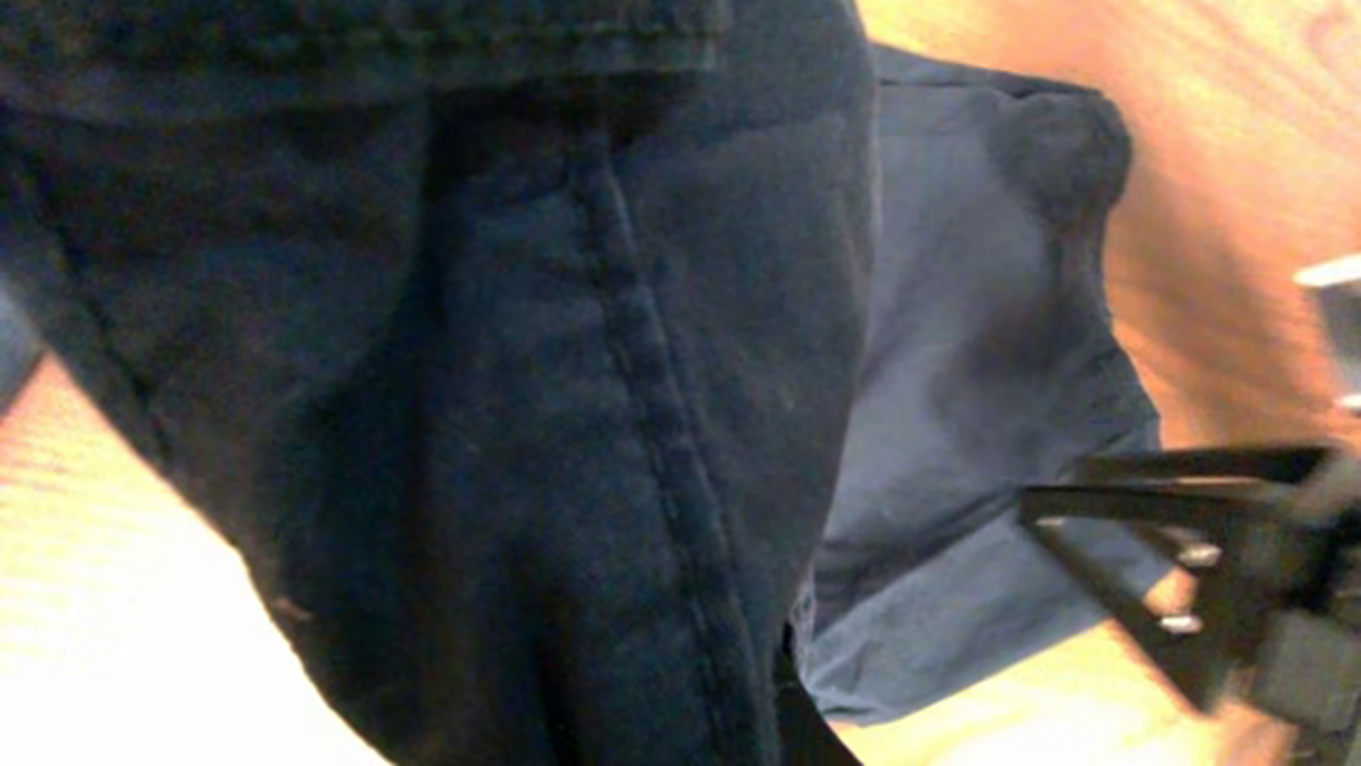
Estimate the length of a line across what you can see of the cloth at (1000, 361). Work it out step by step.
Real size: about 28.4 cm
Opposite edges: (956, 690), (1039, 78)
Size in the image = sqrt((1039 - 956)^2 + (690 - 78)^2) = 618 px
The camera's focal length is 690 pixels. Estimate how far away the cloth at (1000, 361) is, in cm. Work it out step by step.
Distance = focal length * real size / size in the image = 690 * 28.4 / 618 = 31.7 cm
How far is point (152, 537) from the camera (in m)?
0.221
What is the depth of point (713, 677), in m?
0.070
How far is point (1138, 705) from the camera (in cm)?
38.1
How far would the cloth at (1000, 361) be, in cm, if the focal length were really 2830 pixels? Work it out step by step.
Distance = focal length * real size / size in the image = 2830 * 28.4 / 618 = 130.1 cm
